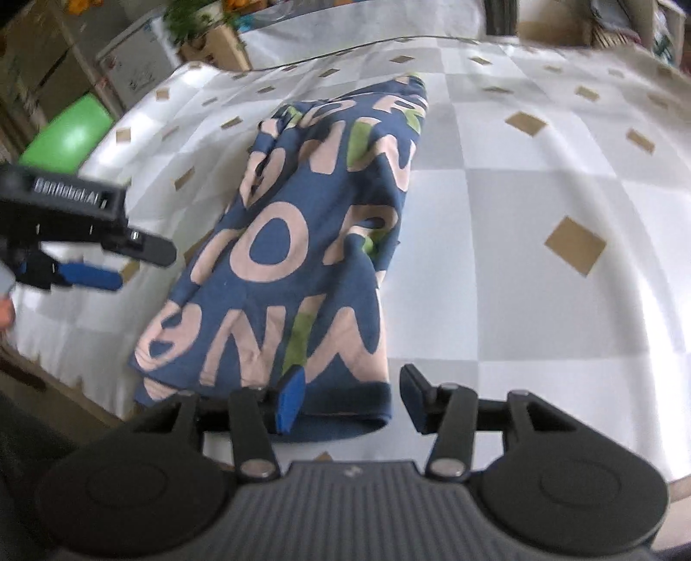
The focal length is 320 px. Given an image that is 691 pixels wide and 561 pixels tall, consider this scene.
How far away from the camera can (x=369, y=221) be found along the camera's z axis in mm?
243

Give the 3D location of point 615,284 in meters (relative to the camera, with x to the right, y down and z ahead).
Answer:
(0.194, -0.010, 0.179)

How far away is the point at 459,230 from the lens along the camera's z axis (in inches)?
9.43

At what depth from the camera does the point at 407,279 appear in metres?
0.227

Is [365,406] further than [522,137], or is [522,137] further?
[522,137]

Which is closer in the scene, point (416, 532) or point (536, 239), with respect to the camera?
point (416, 532)

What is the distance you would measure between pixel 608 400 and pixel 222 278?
29.8cm

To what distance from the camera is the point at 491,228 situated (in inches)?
9.15

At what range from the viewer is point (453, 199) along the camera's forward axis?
258mm

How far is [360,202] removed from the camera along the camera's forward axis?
0.251 meters

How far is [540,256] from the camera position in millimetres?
209

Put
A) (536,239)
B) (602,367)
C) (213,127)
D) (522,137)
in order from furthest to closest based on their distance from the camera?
(213,127) → (522,137) → (536,239) → (602,367)

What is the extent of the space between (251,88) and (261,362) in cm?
78.5

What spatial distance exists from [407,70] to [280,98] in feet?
0.910

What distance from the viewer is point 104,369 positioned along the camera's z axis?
0.913 feet

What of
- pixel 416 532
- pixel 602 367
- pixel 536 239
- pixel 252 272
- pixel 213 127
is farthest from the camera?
pixel 213 127

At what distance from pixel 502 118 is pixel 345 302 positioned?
0.992ft

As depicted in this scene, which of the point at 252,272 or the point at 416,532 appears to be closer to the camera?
the point at 416,532

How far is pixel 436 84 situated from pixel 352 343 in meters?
0.505

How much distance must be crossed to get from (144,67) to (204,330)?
1947 millimetres

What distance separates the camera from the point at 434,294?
0.215m

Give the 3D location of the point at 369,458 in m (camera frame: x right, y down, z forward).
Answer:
(0.010, 0.092, 0.169)

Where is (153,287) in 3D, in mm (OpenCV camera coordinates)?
(-221, -12, 309)
